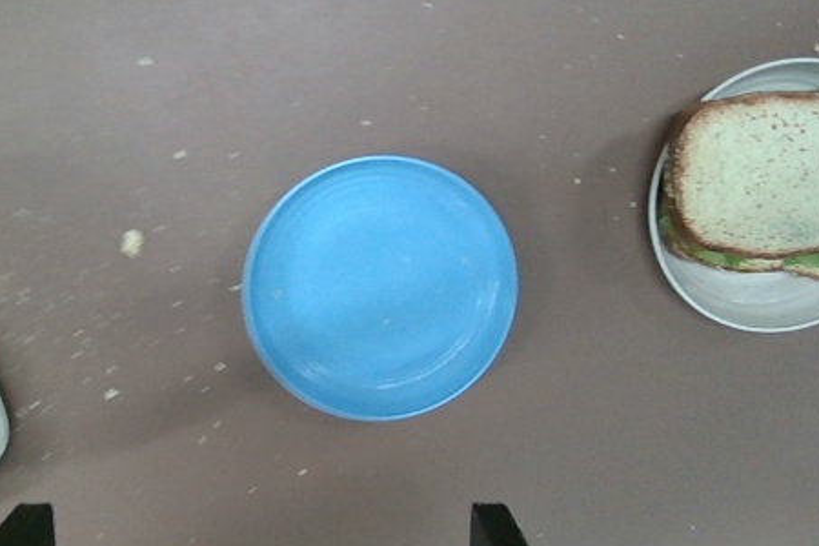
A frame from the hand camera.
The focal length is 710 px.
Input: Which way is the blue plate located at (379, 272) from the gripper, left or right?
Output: Easy: right.
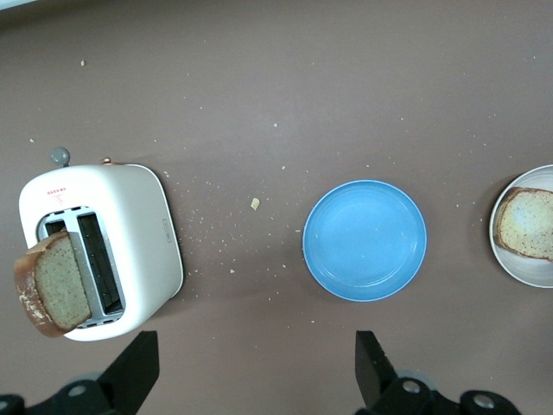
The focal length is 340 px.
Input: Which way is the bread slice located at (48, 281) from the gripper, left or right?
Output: Easy: left.
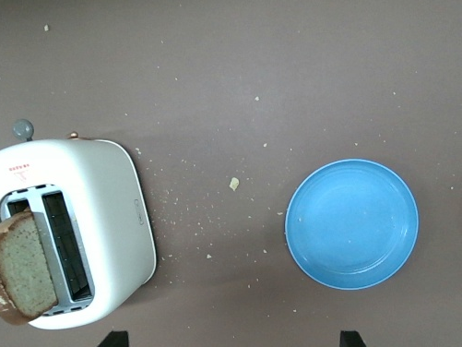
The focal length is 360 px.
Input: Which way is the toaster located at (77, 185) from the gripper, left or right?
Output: Easy: left.
